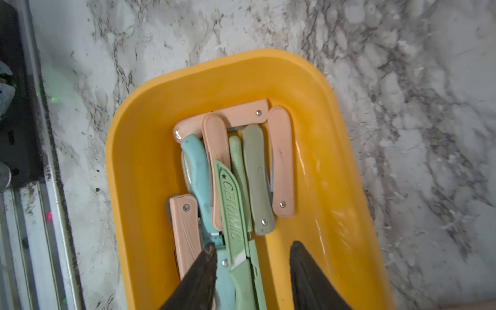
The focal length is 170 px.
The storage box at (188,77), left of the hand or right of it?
left
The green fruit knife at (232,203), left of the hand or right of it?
left
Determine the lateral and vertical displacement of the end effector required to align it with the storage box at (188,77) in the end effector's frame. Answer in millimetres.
44 mm left, 78 mm up
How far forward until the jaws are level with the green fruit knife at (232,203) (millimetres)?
55 mm
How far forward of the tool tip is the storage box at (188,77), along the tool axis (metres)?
0.068 m
